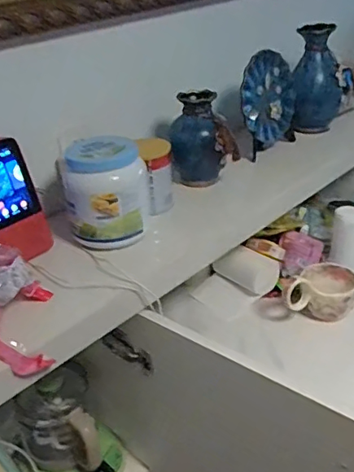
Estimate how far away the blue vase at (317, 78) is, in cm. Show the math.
Edge pixels: (317, 22), (317, 133)
Actual size ≈ 26.5 cm
Apparent size = 133 - 22 = 111 px
Focal length ≈ 520 px
Distance from the camera = focal length · actual size / apparent size = 520 · 26.5 / 111 = 124.1 cm
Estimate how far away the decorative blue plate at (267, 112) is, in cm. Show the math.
Edge pixels: (256, 52), (255, 161)
Actual size ≈ 24.6 cm
Apparent size = √((256 - 255)² + (161 - 52)²) = 109 px
Distance from the camera = focal length · actual size / apparent size = 520 · 24.6 / 109 = 117.4 cm
